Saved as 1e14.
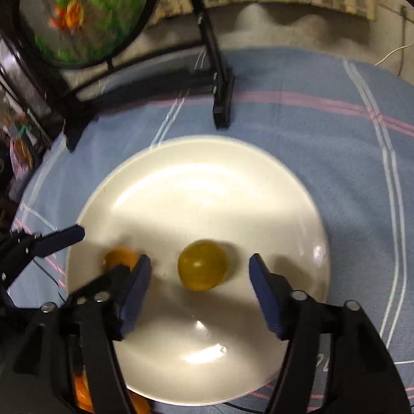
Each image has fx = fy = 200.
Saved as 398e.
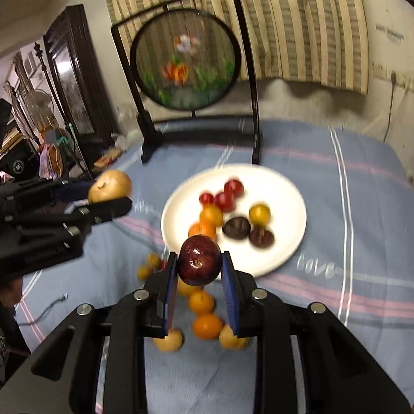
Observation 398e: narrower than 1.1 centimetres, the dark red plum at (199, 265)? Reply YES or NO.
NO
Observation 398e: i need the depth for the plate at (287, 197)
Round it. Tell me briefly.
The plate at (287, 197) sits about 34 centimetres away.
